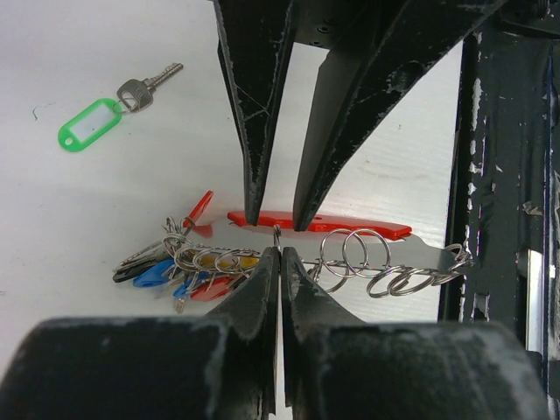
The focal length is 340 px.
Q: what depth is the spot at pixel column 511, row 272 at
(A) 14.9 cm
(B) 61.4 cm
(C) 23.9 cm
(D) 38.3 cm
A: (C)
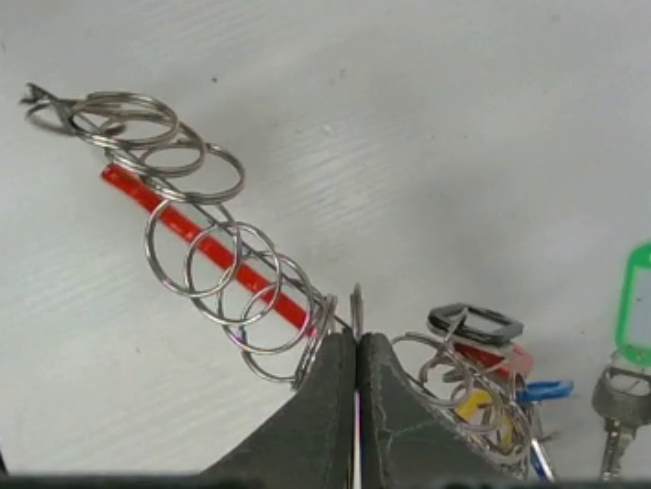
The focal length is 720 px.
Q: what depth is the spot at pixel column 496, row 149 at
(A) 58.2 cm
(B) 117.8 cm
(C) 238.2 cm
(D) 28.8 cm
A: (D)
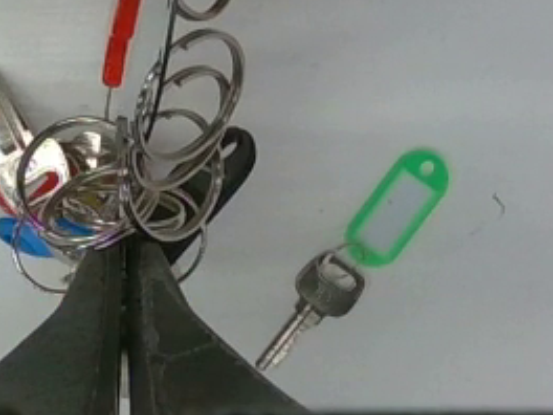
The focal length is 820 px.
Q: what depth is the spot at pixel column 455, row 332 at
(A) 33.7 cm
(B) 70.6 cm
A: (A)
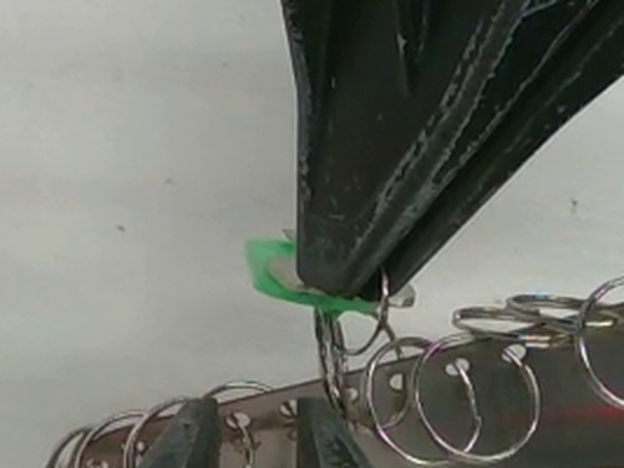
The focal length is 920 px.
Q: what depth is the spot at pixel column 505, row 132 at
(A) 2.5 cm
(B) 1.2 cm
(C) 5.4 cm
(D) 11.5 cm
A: (D)
